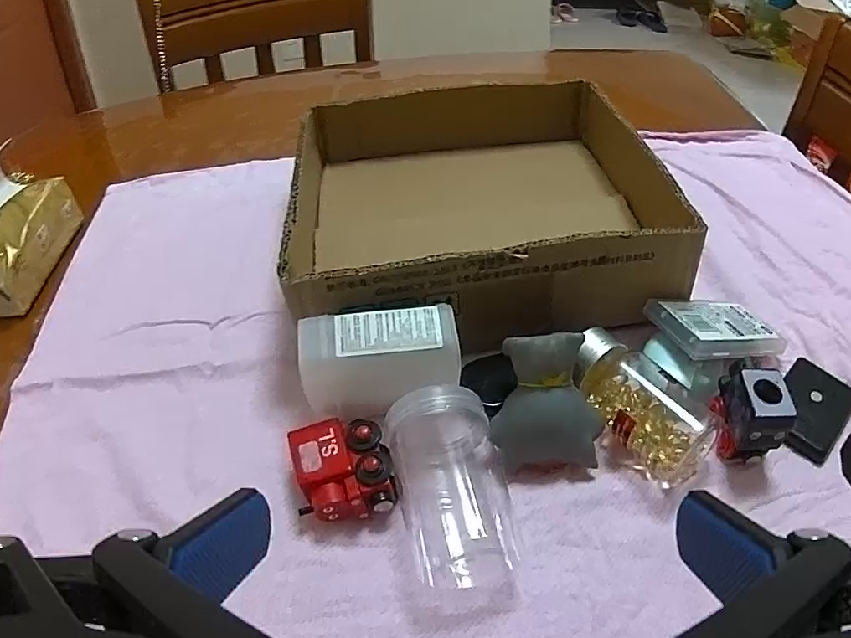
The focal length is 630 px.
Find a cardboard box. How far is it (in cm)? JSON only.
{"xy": [521, 206], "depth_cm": 47.8}
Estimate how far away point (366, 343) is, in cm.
31.4
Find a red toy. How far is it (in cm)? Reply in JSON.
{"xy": [344, 470], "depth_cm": 30.1}
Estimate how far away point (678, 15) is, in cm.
328.6
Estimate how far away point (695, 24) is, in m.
3.24
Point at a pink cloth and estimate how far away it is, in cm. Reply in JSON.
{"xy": [157, 398], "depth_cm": 36.5}
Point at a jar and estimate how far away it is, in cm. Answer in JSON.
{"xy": [665, 433], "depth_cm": 32.6}
